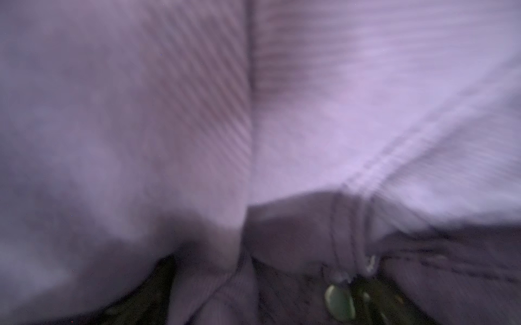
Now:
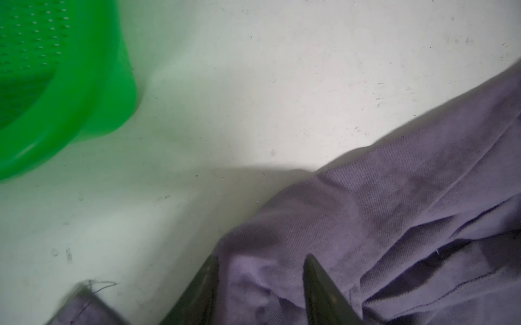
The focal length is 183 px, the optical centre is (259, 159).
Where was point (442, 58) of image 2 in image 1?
out of view
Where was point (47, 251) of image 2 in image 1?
out of view
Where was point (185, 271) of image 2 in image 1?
out of view
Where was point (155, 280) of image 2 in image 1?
out of view
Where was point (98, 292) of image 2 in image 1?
out of view
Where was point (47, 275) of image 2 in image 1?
out of view
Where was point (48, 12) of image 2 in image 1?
out of view
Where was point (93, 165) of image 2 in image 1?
out of view
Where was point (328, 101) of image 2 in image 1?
out of view
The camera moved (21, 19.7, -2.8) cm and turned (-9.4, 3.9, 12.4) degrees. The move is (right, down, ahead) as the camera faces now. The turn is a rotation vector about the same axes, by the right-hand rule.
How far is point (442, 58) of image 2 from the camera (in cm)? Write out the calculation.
In image 1: out of view, so can't triangulate
Depth by eye ≈ 20.0 cm
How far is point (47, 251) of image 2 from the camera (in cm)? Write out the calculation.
In image 1: out of view, so can't triangulate
Depth by eye ≈ 14.8 cm
